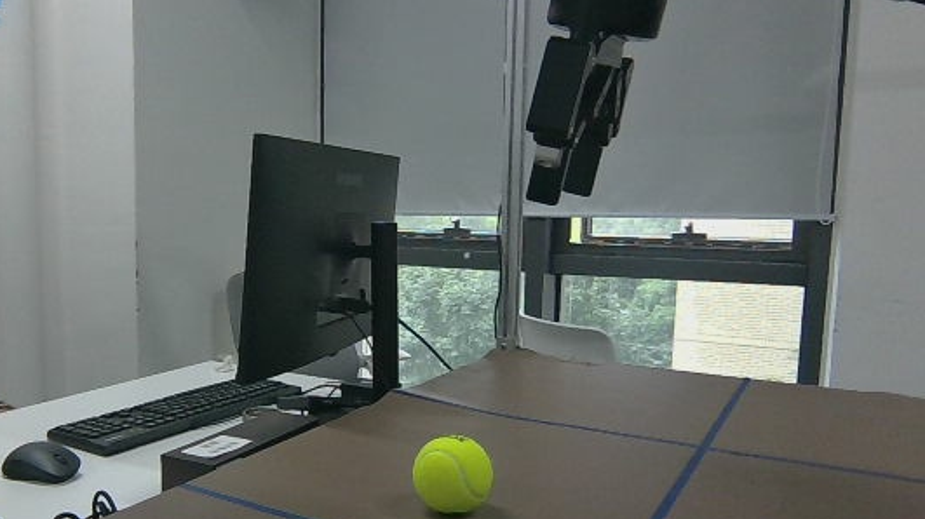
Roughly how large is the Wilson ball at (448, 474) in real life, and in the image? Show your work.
Physical size: about 6.7 cm
Edges: (413, 474), (492, 474)
Size in pixels = 492 - 413 = 79 px
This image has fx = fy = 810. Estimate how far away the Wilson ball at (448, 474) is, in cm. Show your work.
Depth = focal length * physical size / size in pixels = 810 * 6.7 / 79 = 68.7 cm
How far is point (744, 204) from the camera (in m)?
2.439
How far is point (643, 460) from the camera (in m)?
0.849
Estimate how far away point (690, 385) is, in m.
1.172
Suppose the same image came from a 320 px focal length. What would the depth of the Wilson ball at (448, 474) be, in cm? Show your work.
Depth = focal length * physical size / size in pixels = 320 * 6.7 / 79 = 27.1 cm
